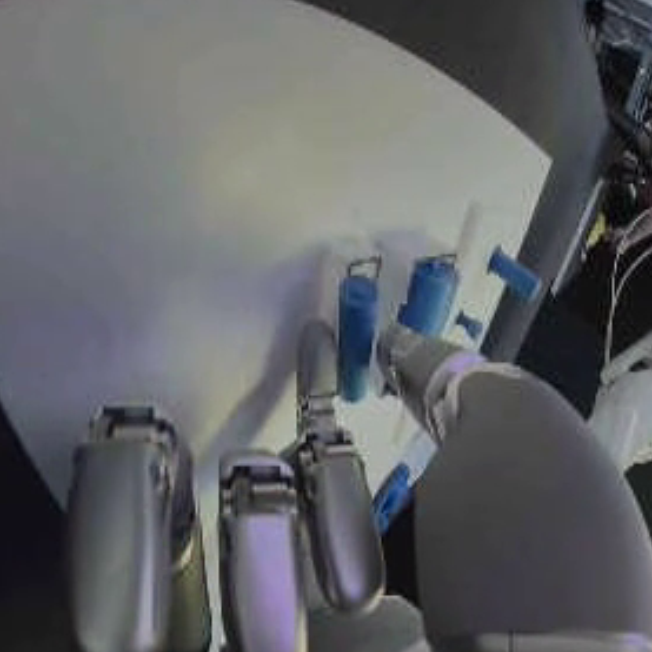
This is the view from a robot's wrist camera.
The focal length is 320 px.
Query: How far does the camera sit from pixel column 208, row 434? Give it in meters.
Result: 0.12
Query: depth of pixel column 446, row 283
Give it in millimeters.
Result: 142
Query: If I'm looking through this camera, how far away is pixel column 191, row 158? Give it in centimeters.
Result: 8
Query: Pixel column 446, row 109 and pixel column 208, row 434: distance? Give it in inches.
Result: 6
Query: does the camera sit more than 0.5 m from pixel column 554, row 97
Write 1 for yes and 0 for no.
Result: 0
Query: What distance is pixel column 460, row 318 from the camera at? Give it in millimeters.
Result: 234
